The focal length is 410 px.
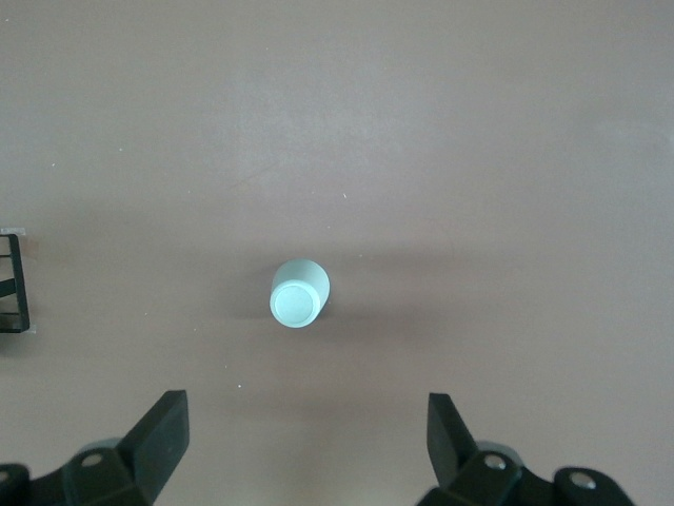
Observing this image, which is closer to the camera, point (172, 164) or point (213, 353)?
point (172, 164)

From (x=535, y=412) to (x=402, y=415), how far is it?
0.618 feet

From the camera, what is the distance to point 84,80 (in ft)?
1.621

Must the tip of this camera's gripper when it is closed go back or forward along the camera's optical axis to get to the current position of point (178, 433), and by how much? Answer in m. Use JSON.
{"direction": "back", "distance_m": 0.022}

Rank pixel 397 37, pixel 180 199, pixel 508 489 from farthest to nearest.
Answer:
pixel 180 199 → pixel 397 37 → pixel 508 489

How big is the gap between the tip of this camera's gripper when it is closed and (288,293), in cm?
29.4

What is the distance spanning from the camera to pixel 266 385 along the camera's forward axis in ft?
1.855

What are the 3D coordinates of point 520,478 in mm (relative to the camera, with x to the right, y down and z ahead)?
(45, 56, 101)

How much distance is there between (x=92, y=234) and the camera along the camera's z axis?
0.528 metres

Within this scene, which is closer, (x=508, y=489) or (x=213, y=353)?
(x=508, y=489)

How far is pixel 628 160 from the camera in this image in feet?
1.680

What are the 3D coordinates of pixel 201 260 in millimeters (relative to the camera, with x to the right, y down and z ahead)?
(-181, 8, 534)

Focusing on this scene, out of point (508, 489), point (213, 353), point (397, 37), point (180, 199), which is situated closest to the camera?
point (508, 489)

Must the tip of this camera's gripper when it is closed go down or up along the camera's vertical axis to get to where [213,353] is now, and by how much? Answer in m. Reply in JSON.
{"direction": "down", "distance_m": 0.076}

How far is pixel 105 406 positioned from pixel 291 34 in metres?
0.557

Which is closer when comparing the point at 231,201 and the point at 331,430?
the point at 231,201

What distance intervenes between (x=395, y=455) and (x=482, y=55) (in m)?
0.548

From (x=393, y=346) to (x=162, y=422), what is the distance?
453mm

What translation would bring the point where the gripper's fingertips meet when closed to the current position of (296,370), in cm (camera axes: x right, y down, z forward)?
(-4.9, 10.0, 39.8)

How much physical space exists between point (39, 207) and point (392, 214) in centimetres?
45.5

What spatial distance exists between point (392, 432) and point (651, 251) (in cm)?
42.6

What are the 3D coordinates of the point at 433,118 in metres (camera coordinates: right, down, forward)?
(0.116, -0.168, 0.503)

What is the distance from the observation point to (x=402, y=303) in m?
0.545

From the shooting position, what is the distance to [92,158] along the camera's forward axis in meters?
0.510

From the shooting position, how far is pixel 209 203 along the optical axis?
20.51 inches

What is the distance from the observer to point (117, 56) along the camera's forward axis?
19.26 inches

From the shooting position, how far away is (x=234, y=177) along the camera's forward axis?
0.515 m
